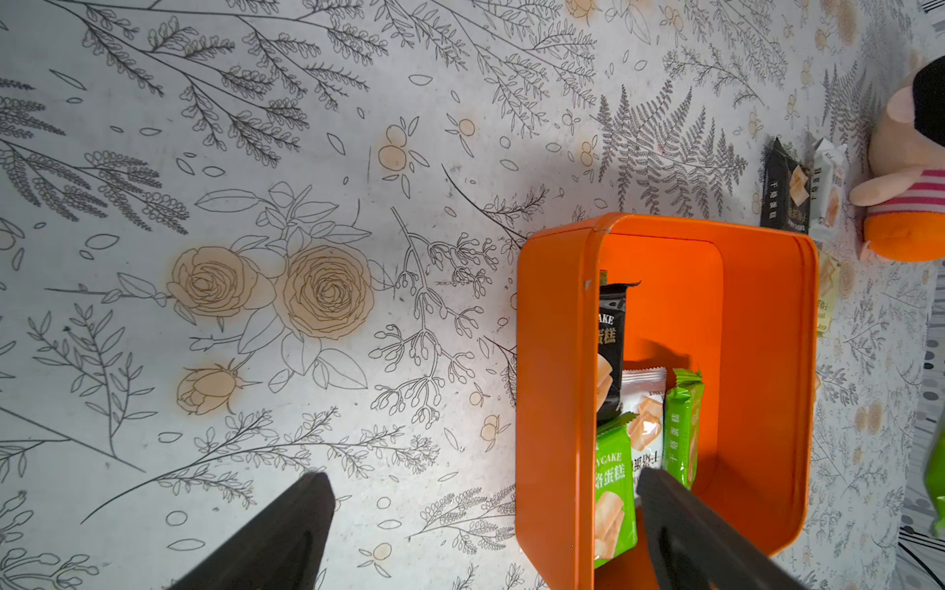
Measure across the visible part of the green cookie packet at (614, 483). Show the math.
Physical size ≈ 7.2 cm
Endpoints: (614, 420), (615, 555)
Size in pixels = sqrt((615 - 614)^2 + (555 - 420)^2) = 135 px
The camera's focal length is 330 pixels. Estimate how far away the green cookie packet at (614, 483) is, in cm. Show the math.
Depth = focal length * physical size / size in pixels = 330 * 7.2 / 135 = 17.6 cm
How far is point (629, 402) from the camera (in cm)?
20.2
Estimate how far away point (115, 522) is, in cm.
12.3
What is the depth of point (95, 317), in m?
0.119
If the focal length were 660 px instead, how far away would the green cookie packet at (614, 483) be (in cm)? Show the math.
Depth = focal length * physical size / size in pixels = 660 * 7.2 / 135 = 35.2 cm
